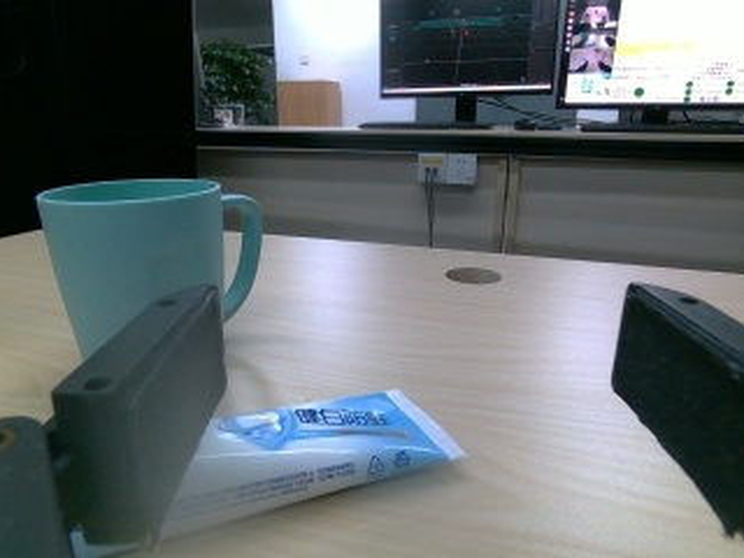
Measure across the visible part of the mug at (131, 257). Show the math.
True size ≈ 11.4 cm
Edge pixels: (57, 276), (262, 225)
Apparent size = √((262 − 57)² + (276 − 225)²) = 211 px
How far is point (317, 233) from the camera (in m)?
1.667
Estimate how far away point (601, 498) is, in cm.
19.0
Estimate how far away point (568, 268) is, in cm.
47.5
